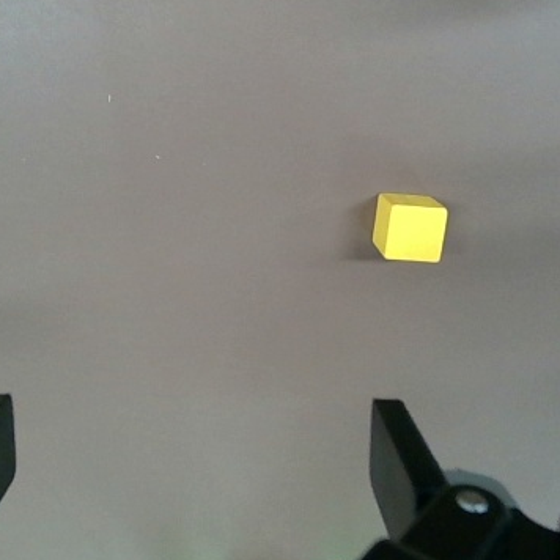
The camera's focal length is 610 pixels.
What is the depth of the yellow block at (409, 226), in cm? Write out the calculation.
Actual size: about 5.6 cm
Opposite edges: (407, 260), (412, 196)
Size in pixels = sqrt((412 - 407)^2 + (260 - 196)^2) = 64 px
Distance from the camera = focal length * actual size / size in pixels = 610 * 5.6 / 64 = 53.4 cm
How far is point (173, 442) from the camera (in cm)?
62.2
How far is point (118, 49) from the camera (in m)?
0.536
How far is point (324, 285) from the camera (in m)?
0.585
